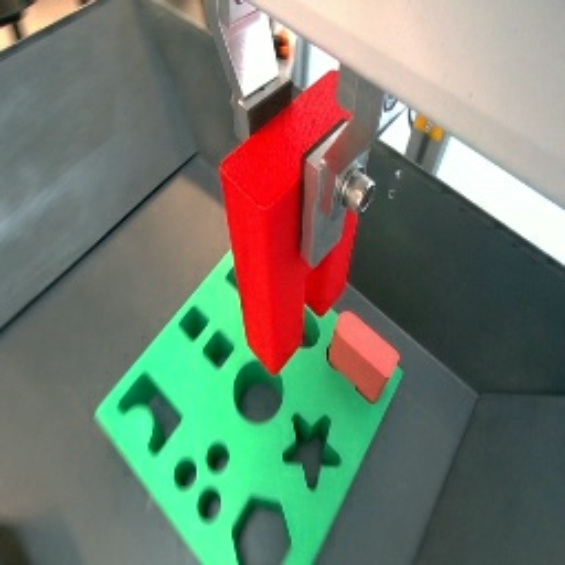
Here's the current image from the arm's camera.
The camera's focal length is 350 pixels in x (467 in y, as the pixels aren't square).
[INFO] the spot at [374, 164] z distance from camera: 0.391 metres
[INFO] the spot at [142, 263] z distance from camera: 0.484 metres
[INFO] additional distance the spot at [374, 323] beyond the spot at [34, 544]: 0.109 metres
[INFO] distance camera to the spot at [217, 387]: 0.360 metres
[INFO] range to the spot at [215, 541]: 0.300 metres
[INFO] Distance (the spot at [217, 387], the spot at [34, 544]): 0.214 metres
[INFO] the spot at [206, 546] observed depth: 0.298 metres
